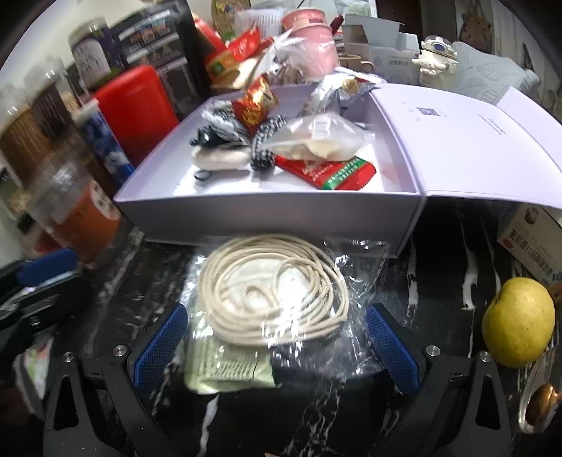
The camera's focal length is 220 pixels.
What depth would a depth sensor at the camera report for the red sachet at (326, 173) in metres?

about 0.176 m

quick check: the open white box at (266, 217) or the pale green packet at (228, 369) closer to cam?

the pale green packet

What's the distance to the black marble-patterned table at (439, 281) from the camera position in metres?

about 0.116 m

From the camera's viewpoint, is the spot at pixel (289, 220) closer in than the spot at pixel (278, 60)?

yep

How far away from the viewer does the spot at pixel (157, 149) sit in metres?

about 0.185 m

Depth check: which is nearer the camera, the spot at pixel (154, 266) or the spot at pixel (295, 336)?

the spot at pixel (295, 336)

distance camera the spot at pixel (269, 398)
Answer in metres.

about 0.098 m

